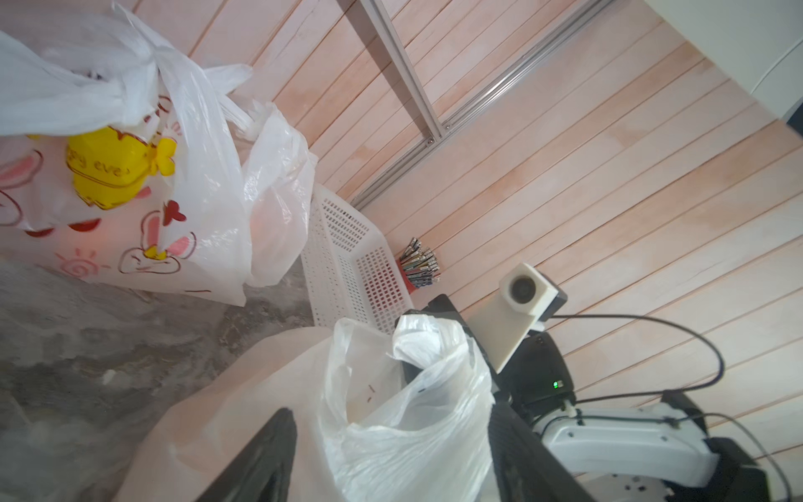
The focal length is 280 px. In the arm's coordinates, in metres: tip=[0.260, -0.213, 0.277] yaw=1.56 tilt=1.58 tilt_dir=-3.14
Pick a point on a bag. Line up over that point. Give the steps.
Bag: at (126, 211)
Spot straight below the gripper: below the picture
Gap right in the picture ≈ -0.153 m
Gap up in the picture ≈ 0.155 m
Picture right, in the arm's axes = (cos(yaw), sin(yaw)) = (cos(1.56), sin(1.56)) = (0.011, 1.000)
Picture up, in the arm's axes = (-sin(yaw), cos(yaw)) = (-1.000, 0.011)
Move = gap right × picture right + gap up × picture up = -0.153 × (0.011, 1.000) + 0.155 × (-1.000, 0.011) = (-0.157, -0.151) m
Target = tip + move = (0.260, -0.213) + (-0.157, -0.151) = (0.103, -0.364) m
Length of the move = √((-0.157)² + (-0.151)²) = 0.218 m
Already lined up (within 0.02 m)? 0.218 ≥ 0.02, so no
